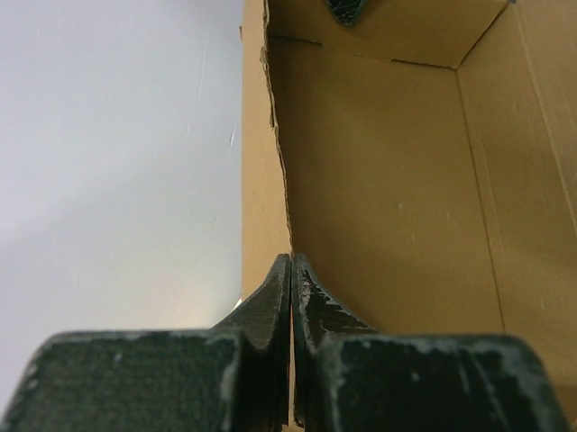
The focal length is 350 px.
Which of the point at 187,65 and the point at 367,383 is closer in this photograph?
the point at 367,383

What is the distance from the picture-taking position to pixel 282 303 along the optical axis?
3.67 inches

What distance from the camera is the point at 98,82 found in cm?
46.8

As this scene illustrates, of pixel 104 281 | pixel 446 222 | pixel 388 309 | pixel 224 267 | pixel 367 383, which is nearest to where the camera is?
pixel 367 383

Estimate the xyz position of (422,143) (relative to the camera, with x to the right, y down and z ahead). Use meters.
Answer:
(0.099, -0.055, 0.270)

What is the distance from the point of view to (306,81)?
26.0 cm

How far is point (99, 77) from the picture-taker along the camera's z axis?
466 mm

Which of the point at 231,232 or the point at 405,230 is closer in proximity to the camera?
the point at 405,230

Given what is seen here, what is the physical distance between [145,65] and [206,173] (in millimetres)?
176

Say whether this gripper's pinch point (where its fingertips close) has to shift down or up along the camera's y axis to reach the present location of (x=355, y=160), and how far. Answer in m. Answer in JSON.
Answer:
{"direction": "up", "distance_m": 0.059}

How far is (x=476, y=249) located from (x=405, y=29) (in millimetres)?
171

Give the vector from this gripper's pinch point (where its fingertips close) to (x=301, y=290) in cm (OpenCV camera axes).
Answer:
(0.5, 0.2, -4.7)

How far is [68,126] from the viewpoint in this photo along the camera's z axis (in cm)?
47.4

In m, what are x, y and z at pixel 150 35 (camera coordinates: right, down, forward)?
(-0.194, -0.244, 0.471)

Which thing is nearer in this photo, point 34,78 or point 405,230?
point 405,230

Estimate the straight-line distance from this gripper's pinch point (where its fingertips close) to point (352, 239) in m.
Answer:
0.097

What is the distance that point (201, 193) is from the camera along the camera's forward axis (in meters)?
0.579

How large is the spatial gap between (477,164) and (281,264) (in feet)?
0.695

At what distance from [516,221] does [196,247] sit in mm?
496

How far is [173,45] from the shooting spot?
0.486 m

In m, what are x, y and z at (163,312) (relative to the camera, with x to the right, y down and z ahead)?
(-0.238, 0.178, 0.640)

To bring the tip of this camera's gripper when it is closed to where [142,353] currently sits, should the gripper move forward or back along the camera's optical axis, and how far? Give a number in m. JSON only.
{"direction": "back", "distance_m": 0.117}

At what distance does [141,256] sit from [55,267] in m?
0.124

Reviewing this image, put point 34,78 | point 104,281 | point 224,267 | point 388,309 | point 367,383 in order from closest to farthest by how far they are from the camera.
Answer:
point 367,383
point 388,309
point 34,78
point 104,281
point 224,267

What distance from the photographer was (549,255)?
8.66 inches

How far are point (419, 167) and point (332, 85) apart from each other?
0.090m

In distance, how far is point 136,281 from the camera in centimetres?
59.6
